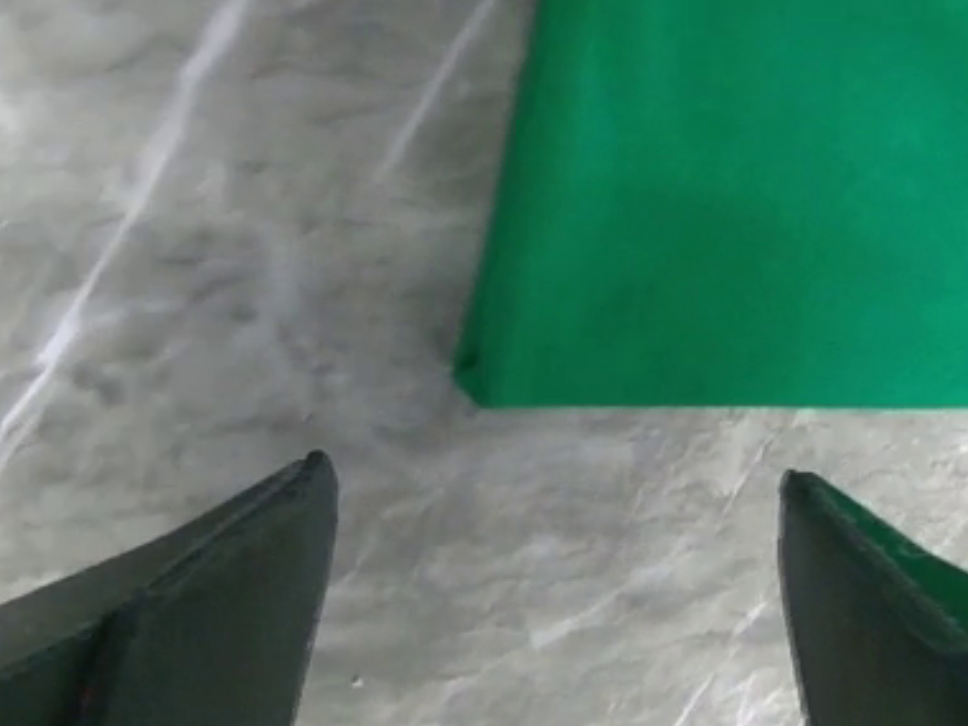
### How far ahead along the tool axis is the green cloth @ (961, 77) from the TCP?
Counting only the direction the gripper points, the green cloth @ (961, 77) is ahead of the jaw tips by 0.074 metres.

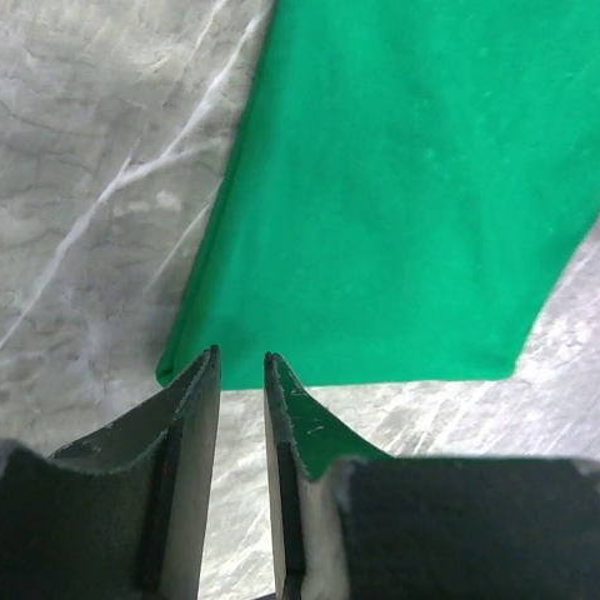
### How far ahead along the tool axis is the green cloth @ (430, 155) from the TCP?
Counting only the direction the gripper points, the green cloth @ (430, 155) is ahead of the jaw tips by 0.090 metres.

